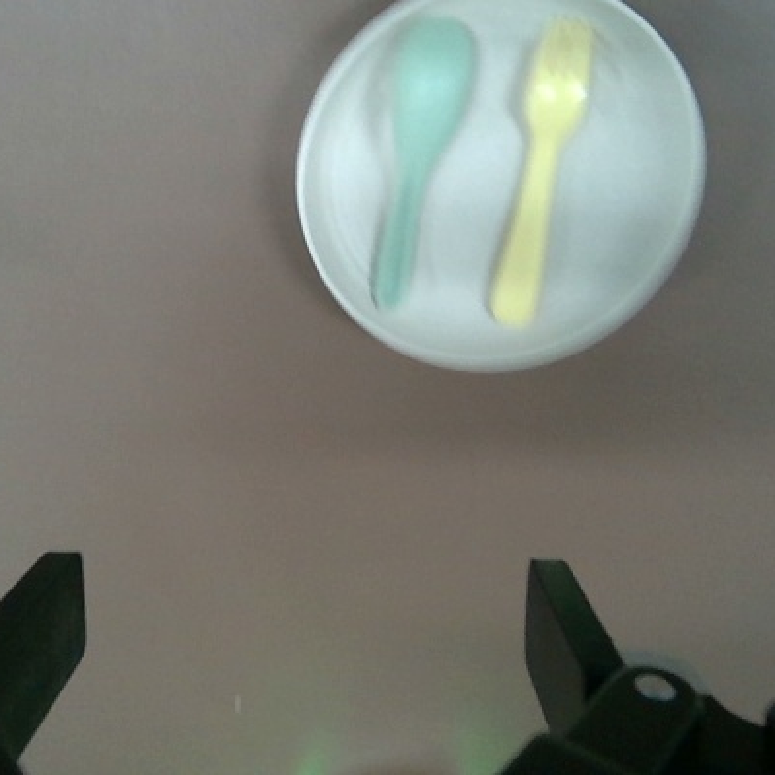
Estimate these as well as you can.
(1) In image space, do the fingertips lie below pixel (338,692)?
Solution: No.
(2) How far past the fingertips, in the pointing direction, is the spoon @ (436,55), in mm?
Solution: 202 mm or so.
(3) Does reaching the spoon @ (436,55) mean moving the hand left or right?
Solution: I'm going with right.
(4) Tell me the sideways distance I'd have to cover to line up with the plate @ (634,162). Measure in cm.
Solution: 15.4 cm to the right, more or less.
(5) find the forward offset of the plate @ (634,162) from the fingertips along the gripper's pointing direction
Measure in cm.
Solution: 23.3 cm forward.
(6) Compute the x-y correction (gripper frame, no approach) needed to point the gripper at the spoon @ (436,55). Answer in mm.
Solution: Go 48 mm to the right and 167 mm up.
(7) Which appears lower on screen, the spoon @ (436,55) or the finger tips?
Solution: The finger tips are lower in the shot.
